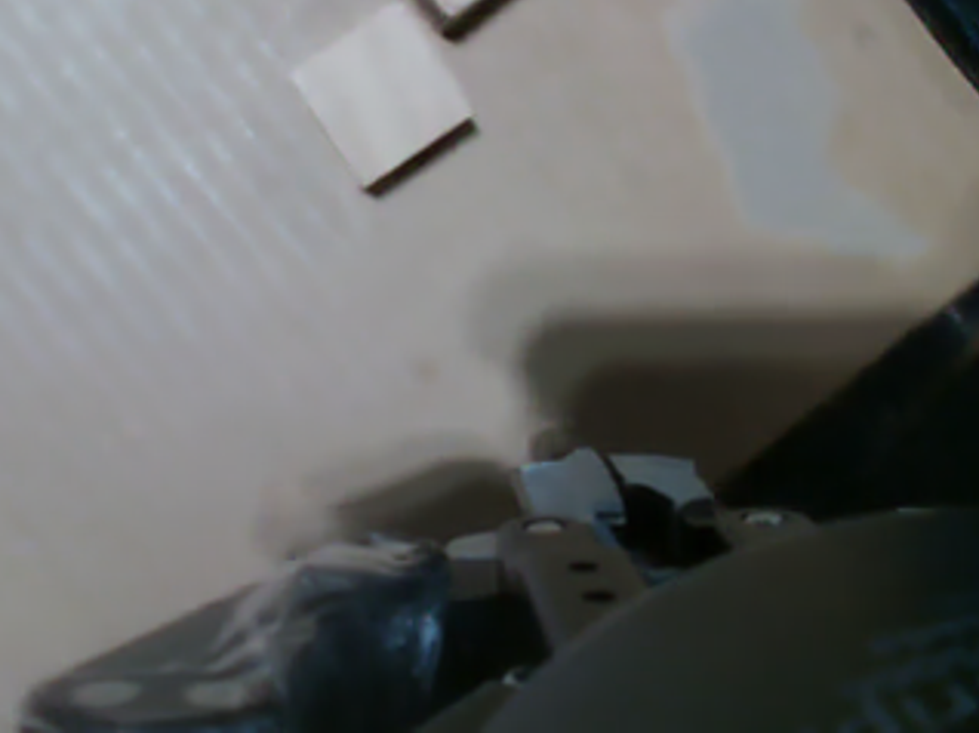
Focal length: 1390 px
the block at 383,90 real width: 2.9 centimetres
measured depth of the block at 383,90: 29.9 centimetres
